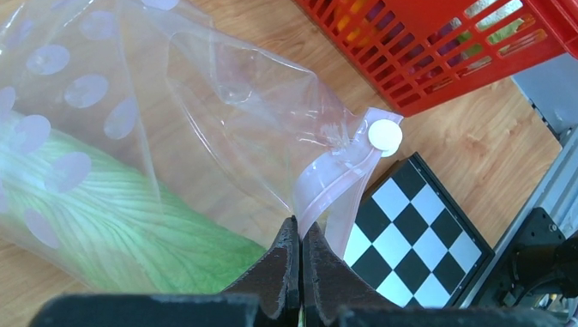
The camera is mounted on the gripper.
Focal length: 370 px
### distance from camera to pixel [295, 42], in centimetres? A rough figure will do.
46 cm.

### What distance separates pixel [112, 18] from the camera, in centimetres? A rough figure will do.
38 cm.

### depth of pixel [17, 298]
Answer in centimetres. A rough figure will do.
30 cm.

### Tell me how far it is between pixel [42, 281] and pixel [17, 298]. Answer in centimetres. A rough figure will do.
2 cm.

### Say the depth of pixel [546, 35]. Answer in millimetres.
284 mm.

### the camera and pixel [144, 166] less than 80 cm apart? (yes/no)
Yes.

